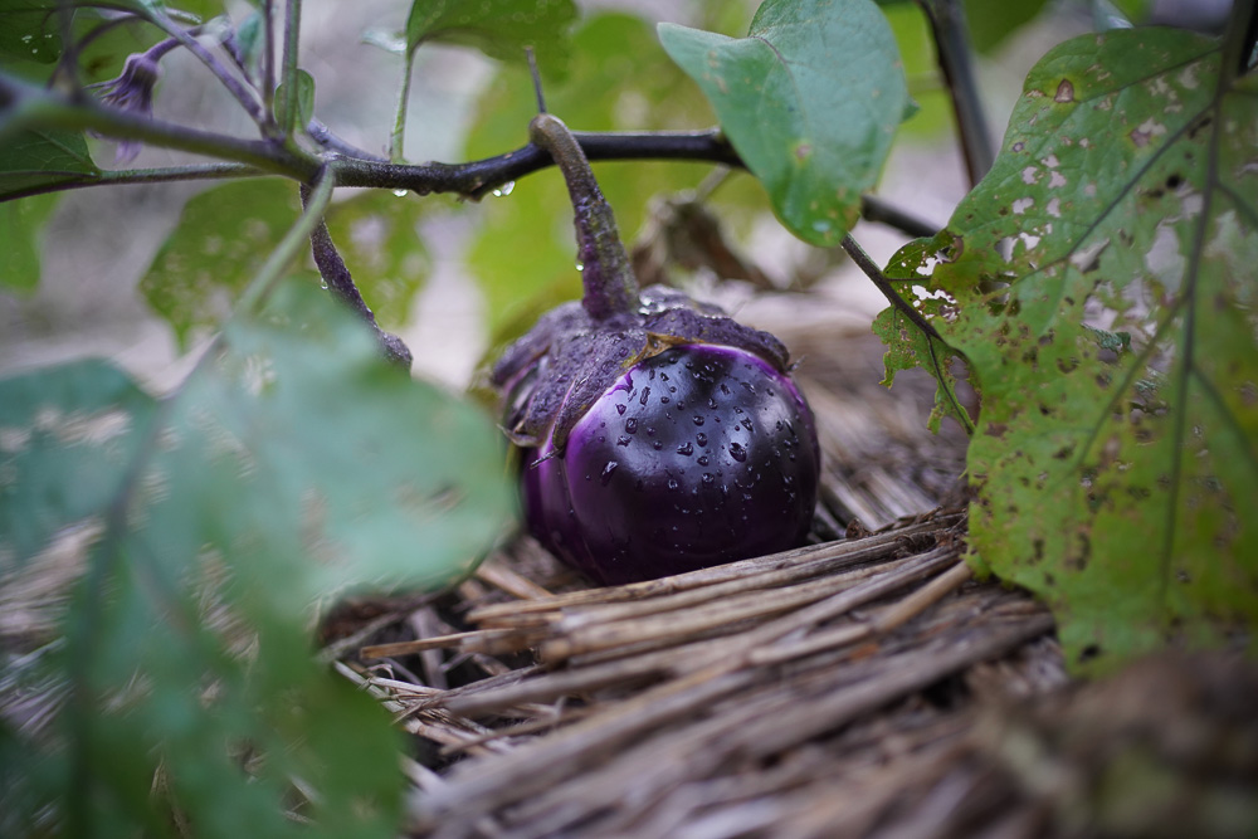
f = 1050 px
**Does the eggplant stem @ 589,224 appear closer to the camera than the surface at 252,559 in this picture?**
No.

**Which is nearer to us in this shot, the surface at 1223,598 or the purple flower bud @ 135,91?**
The surface at 1223,598, I think.

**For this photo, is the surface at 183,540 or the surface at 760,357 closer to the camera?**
The surface at 183,540 is nearer.

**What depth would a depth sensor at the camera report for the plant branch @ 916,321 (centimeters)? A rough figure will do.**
I'd say 27 cm.

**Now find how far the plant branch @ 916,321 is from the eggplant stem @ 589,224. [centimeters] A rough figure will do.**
Best guess: 10 cm.

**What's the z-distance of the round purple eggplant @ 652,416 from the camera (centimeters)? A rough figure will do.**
It's about 27 cm away.

